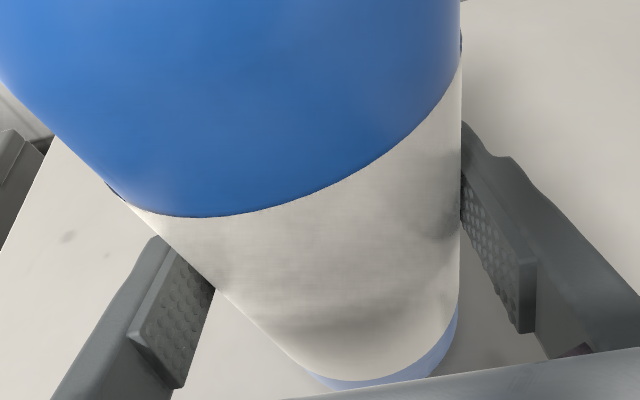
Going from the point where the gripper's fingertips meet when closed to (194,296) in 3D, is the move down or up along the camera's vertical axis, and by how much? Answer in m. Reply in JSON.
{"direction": "down", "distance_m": 0.038}

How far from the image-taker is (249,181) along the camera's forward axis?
54 millimetres

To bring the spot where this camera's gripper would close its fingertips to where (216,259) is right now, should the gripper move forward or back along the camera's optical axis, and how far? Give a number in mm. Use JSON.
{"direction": "back", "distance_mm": 73}

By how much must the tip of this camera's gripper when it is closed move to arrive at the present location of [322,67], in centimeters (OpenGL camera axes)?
(-0.2, 0.5, 10.2)

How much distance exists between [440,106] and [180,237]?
0.166ft

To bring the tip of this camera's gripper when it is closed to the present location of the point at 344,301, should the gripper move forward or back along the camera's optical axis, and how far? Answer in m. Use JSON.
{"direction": "back", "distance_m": 0.061}

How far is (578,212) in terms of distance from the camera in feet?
0.755

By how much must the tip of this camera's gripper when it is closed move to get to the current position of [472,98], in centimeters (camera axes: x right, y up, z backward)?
(12.2, 7.2, -16.8)

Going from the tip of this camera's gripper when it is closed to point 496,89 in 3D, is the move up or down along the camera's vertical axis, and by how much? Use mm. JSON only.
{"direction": "up", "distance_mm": 80}

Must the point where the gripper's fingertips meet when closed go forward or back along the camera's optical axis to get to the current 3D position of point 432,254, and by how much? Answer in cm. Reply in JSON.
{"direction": "back", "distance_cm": 5.5}

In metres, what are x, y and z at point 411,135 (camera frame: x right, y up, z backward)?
(0.014, 0.010, -0.060)

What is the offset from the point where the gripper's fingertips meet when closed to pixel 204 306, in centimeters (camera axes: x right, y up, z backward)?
(-3.6, -4.2, 3.3)

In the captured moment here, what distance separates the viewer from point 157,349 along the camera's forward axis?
0.089 metres

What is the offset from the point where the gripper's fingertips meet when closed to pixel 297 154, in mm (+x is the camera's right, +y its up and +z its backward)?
(-6, -5, 94)

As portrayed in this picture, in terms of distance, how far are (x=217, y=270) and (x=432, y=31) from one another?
0.189 ft

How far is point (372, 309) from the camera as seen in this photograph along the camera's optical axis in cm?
9.1

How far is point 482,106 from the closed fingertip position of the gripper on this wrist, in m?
0.214

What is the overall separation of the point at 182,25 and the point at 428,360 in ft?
0.456

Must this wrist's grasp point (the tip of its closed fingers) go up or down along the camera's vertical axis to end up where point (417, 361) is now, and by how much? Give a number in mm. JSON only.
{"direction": "down", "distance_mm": 67}

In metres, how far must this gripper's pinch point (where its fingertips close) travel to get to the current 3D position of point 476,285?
0.124
